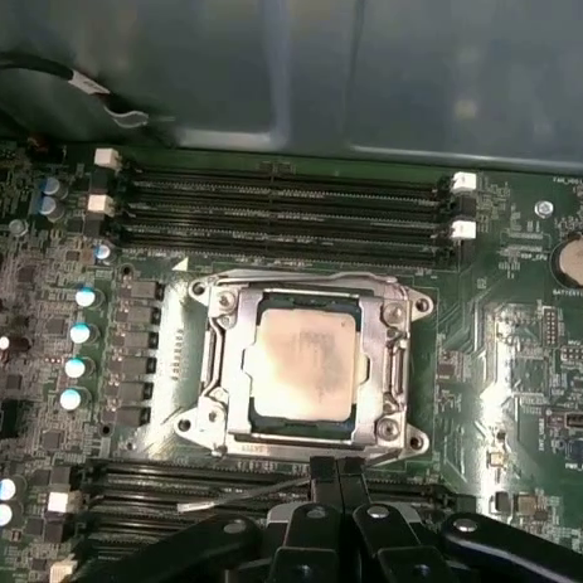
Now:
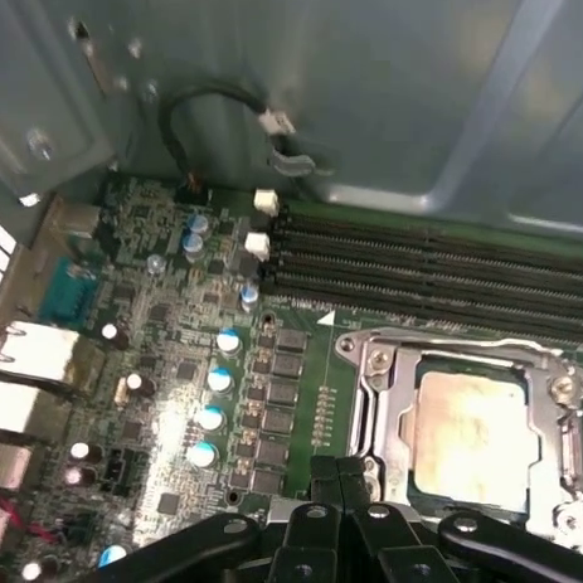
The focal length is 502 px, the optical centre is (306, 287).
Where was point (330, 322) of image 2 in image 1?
[184, 269]
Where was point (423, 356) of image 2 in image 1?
[266, 295]
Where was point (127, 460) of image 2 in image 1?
[10, 409]
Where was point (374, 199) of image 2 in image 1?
[223, 140]
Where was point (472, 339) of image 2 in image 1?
[316, 272]
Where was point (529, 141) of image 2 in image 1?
[332, 84]
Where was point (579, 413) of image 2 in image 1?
[408, 334]
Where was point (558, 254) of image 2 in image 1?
[404, 180]
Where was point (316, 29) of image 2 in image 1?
[75, 0]
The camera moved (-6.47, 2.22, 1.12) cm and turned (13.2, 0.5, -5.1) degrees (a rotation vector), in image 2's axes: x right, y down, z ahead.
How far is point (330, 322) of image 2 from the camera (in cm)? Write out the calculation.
In image 1: (184, 269)
Lens distortion: small
With the camera's turn undone = (184, 269) rotated by (-13.2, -0.5, 5.1) degrees = (174, 375)
Disparity in x = 174 - 330 = -156 px
Pixels from centre = 174 - 306 = -132 px
Depth = (focal length * move right - pixels from centre * move ahead) / disparity = (502 * (-6.47) - (-132) * 1.12) / (-156) = (-3247.94 - (-147.84)) / (-156) = -3100.1 / (-156) = 19.9 cm
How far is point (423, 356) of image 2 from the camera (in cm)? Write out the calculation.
In image 1: (266, 295)
Lens distortion: small
With the camera's turn undone = (266, 295) rotated by (-13.2, -0.5, 5.1) degrees = (254, 409)
Disparity in x = 254 - 423 = -169 px
Pixels from centre = 254 - 306 = -52 px
Depth = (focal length * move right - pixels from centre * move ahead) / disparity = (502 * (-6.47) - (-52) * 1.12) / (-169) = (-3247.94 - (-58.24)) / (-169) = -3189.7 / (-169) = 18.9 cm
